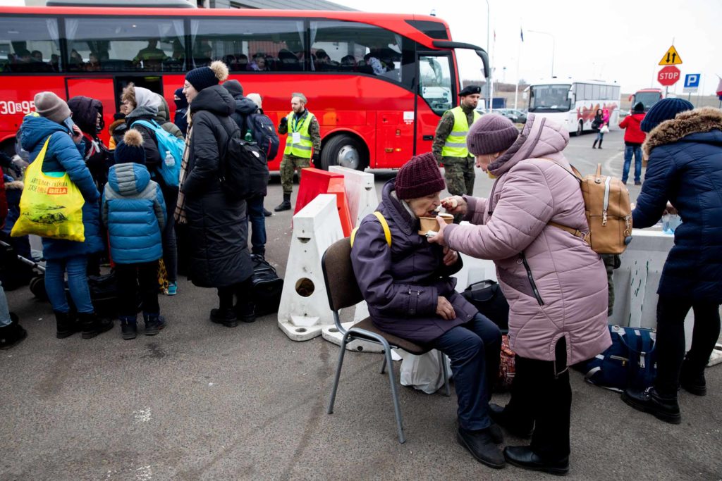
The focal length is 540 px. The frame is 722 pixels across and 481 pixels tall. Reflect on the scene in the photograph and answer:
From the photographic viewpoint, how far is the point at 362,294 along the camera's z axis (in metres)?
2.97

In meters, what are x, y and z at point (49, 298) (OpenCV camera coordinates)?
(-2.72, 0.51, 4.75)

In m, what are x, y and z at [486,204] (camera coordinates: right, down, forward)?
(0.70, -0.20, 3.04)

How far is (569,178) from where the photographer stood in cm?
252

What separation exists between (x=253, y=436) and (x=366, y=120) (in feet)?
33.3

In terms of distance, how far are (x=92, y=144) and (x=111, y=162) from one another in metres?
0.24

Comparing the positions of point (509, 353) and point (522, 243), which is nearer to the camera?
point (522, 243)

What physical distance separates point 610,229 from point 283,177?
23.7 feet

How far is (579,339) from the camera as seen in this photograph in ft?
8.32

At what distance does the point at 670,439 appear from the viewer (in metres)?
3.04

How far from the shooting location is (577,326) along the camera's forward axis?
2521mm

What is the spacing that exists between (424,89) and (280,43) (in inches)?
132

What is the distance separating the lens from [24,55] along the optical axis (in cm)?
1070

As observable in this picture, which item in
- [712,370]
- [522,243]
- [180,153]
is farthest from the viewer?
[180,153]

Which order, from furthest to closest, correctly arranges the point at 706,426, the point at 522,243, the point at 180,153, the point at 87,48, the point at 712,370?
the point at 87,48
the point at 180,153
the point at 712,370
the point at 706,426
the point at 522,243

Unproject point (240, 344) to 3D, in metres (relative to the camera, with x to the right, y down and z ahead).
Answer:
(-0.95, 0.82, 4.30)

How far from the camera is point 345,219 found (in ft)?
19.5

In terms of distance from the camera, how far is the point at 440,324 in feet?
9.57

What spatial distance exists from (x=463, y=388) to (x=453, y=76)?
1086 centimetres

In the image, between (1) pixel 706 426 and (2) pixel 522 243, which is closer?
(2) pixel 522 243

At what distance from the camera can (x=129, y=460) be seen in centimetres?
285

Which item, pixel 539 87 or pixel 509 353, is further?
pixel 539 87

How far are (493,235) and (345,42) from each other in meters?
10.6
